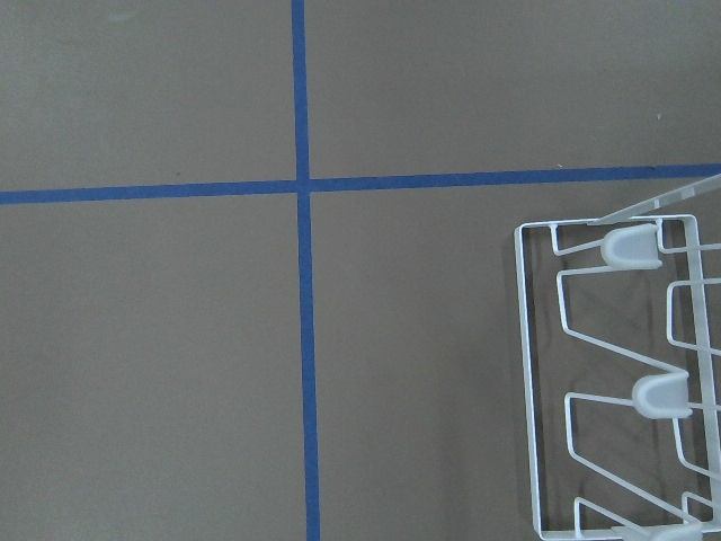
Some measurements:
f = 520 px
**Question:** Work out whether the spot at pixel x=632, y=233 or the spot at pixel x=86, y=443 is the more distant one.
(A) the spot at pixel x=86, y=443 (B) the spot at pixel x=632, y=233
**Answer:** A

**Question:** I want to know how far the spot at pixel x=669, y=167 is from the camera.
(A) 0.62 m (B) 0.40 m (C) 0.94 m
**Answer:** B

**Question:** What's the z-distance of the spot at pixel x=38, y=269 from the camera?
(A) 0.41 m (B) 0.26 m
**Answer:** A

**Question:** What depth does the camera see the spot at pixel x=136, y=472 at?
(A) 0.40 m (B) 0.19 m
**Answer:** A

**Question:** Tell me the distance between the camera and the spot at pixel x=372, y=356.
(A) 0.64 m (B) 0.40 m
**Answer:** B

**Question:** Find the depth of the spot at pixel x=206, y=486.
(A) 4.16 m (B) 0.39 m (C) 0.86 m (D) 1.89 m
**Answer:** B

